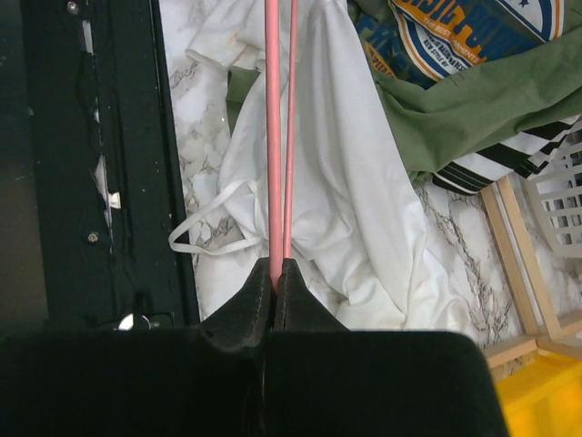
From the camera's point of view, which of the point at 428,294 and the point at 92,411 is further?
the point at 428,294

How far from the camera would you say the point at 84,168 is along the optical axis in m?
0.35

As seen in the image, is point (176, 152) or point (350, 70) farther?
point (176, 152)

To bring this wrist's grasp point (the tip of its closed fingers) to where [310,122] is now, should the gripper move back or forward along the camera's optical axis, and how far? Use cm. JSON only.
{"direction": "forward", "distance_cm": 14.2}

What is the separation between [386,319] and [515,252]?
0.18 m

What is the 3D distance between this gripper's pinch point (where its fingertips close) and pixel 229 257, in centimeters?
23.0

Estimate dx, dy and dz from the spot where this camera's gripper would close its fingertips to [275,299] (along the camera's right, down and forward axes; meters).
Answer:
(0.001, 0.003, -0.046)

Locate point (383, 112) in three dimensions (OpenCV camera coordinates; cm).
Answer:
(6.8, -8.1, 26.8)

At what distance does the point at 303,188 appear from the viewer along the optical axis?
1.107ft

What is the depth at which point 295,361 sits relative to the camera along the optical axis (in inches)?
1.27

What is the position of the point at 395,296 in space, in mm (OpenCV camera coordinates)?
(103, 77, 362)

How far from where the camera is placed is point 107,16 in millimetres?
373

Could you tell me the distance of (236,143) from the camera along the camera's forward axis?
1.007 feet

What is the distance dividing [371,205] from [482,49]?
187 millimetres

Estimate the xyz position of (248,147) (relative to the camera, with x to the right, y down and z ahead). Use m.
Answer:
(-0.040, -0.066, 0.323)

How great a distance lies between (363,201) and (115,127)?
0.26 m

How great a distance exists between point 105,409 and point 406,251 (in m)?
0.34

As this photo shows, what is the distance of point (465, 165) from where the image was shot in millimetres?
378

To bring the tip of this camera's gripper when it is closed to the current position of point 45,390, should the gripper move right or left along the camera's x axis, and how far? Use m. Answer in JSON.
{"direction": "left", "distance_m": 0.016}

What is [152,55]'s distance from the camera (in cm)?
37.9

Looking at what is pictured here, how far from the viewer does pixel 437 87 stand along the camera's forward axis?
34.8 cm

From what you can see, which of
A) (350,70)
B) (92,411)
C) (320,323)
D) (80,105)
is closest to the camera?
(92,411)

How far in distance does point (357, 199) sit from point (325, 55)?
122mm

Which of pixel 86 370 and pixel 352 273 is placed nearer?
pixel 86 370

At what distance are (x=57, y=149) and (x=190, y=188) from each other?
0.13 meters

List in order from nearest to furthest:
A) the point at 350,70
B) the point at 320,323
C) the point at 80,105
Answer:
the point at 320,323 → the point at 350,70 → the point at 80,105

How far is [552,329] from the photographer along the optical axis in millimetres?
386
